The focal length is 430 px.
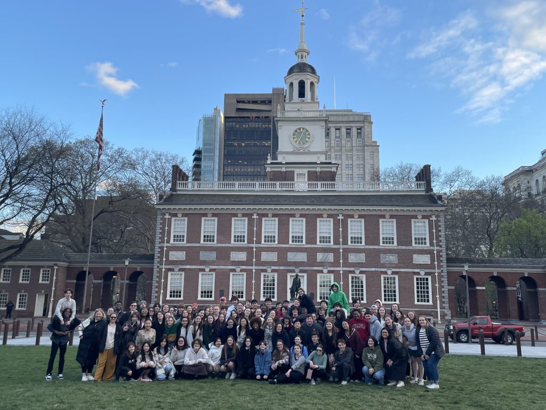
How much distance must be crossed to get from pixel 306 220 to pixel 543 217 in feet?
91.1

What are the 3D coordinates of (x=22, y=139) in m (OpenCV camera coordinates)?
(-18.08, -4.71, 31.03)

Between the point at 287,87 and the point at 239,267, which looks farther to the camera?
the point at 287,87

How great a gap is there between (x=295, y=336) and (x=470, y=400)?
4361mm

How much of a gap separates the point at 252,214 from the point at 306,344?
22072 mm

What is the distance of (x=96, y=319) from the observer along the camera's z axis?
11242 millimetres

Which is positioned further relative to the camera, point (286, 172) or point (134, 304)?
point (286, 172)

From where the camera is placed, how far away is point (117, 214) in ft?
154

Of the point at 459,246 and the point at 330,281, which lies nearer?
the point at 330,281

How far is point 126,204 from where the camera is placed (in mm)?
45250

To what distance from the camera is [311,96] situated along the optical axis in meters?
44.6

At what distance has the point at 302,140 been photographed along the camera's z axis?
4266 cm

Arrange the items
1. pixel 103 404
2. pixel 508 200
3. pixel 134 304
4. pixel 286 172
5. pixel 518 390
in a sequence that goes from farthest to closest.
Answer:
1. pixel 508 200
2. pixel 286 172
3. pixel 134 304
4. pixel 518 390
5. pixel 103 404

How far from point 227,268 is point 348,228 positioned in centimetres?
964

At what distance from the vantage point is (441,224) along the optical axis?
32344 mm

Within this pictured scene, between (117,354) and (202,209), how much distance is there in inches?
896

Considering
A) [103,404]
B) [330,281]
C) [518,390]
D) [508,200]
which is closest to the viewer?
[103,404]

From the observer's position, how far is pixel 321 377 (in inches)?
440

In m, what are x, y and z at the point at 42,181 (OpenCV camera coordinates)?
(-16.91, -1.70, 31.64)

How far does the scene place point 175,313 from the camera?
14.4 meters

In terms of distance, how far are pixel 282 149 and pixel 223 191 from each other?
8.91 meters

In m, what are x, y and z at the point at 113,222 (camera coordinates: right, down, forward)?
(-17.71, 1.98, 47.75)

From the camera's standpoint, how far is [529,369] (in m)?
13.0
